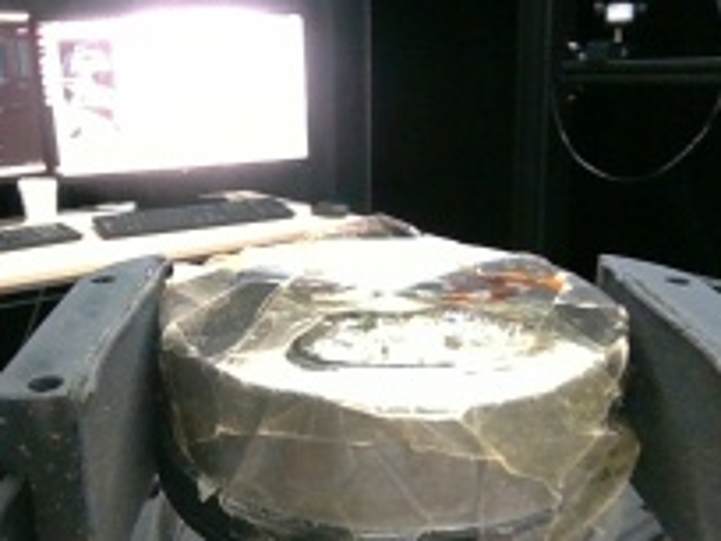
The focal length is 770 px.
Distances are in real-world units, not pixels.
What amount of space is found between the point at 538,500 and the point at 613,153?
1412 mm

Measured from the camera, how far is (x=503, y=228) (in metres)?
1.510

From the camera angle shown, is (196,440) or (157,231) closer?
(196,440)

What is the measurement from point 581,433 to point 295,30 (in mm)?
1934

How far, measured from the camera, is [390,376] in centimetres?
7.4

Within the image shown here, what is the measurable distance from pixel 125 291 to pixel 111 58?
195.2cm

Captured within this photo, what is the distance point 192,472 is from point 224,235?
1.631 meters

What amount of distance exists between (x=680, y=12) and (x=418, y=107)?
511mm

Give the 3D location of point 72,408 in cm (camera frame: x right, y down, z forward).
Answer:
(-2.6, 1.3, 6.8)

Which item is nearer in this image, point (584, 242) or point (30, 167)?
point (584, 242)

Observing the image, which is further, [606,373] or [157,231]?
[157,231]

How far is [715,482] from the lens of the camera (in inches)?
3.08

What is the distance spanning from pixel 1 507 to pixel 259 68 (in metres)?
1.950

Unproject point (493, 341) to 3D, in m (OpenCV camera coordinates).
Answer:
(0.014, 0.007, 0.081)

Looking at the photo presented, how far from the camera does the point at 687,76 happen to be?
1220 millimetres

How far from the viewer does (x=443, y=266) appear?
0.099m

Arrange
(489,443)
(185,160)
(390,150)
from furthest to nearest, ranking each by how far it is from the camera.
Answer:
(185,160)
(390,150)
(489,443)

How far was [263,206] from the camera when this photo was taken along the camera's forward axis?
190.7 centimetres

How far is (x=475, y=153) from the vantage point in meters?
1.524

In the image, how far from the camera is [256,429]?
0.072 metres

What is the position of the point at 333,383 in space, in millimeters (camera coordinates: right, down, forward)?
(-3, 11, 72)

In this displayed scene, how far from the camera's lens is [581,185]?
1.459 m

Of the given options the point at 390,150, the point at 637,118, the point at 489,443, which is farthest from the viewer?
the point at 390,150
